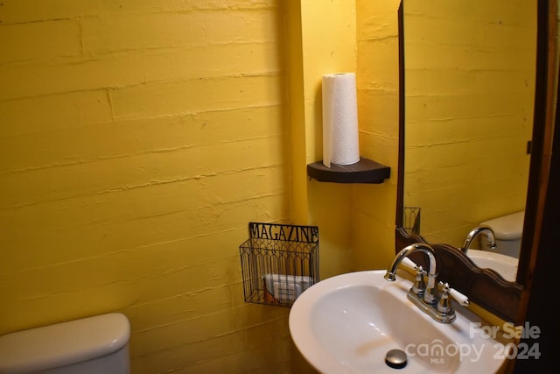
Quick one: depth of the dark wood shelf? Reply in plain English.
1.61 metres.
Can you tell how far the chrome faucet at column 424, row 287 is from the camera? Reply in plain English.
It's 1.46 metres away.
i need the depth for the white paper towel roll
Reply in plain English.
1.63 metres, roughly.
Using depth, how far is the wire magazine rack at column 278, row 262 from the chrome faucet at column 424, row 287? Reply in plain English.
Around 0.54 metres.
Please estimate how far the dark wood shelf at column 350, row 172 lies from point column 409, row 161. Reply in plain English.
roughly 0.17 metres
Say how far point column 129, row 180 is from the white paper towel roll at column 339, row 119. Reply in plain English.
Close to 0.64 metres.
Work out how far the wire magazine rack is from the camera's viewpoint. Reply in plain English.
Around 1.85 metres.
how far between point column 100, row 184 and point column 243, row 300
Reply in plain English.
0.61 metres or so.
